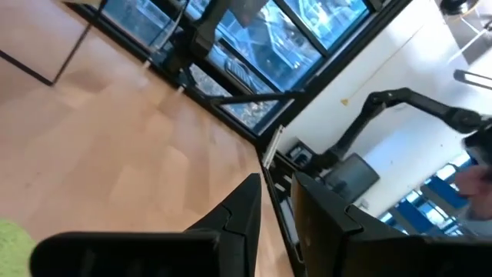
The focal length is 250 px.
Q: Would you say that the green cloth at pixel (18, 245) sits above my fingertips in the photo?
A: no
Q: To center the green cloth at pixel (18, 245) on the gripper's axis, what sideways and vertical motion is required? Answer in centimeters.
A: left by 16.6, down by 6.7
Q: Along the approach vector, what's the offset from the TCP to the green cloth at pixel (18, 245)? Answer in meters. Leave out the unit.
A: 0.036
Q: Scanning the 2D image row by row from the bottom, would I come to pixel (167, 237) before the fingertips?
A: yes
